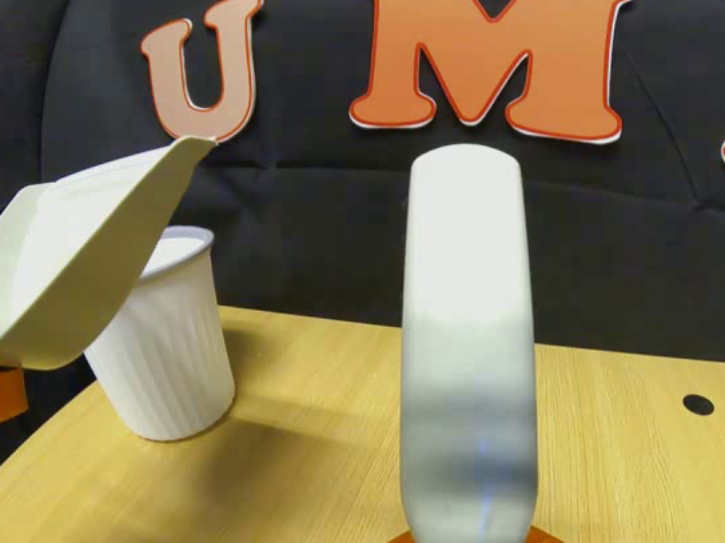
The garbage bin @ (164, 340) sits 36.4 centimetres from the camera.
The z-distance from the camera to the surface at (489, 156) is 12.8 centimetres.
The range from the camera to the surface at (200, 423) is 40.1 centimetres.
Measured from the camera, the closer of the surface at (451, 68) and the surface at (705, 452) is the surface at (705, 452).
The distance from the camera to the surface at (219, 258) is 64.2 centimetres.
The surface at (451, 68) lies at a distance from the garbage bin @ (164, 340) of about 40.7 centimetres.
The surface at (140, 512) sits 29.2 centimetres from the camera.
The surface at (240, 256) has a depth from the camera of 62.6 centimetres.
